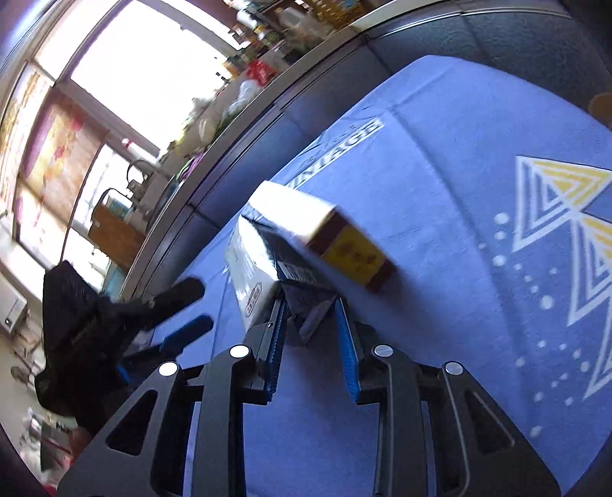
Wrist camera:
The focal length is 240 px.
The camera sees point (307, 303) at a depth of 128 mm.
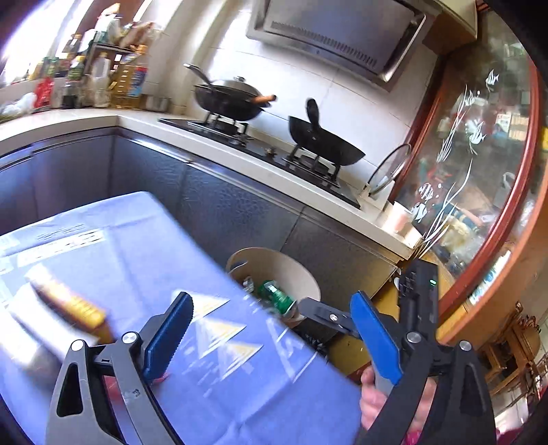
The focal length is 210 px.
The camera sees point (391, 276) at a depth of 614 mm.
